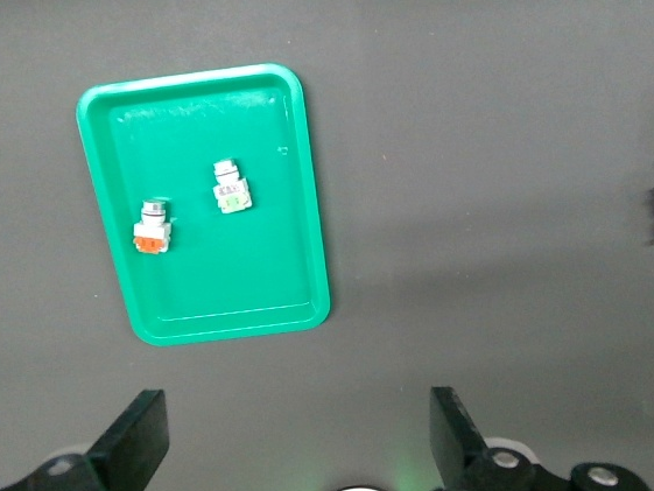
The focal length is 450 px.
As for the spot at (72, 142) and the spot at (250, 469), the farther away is the spot at (250, 469).
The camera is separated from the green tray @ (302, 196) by 0.555m.
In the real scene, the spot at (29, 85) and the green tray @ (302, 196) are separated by 0.350m, point to point.
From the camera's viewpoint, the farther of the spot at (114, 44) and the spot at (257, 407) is the spot at (257, 407).
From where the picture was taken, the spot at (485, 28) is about 0.525m away.
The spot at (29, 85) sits 0.536m from the camera.
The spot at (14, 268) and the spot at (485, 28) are 0.669m apart.
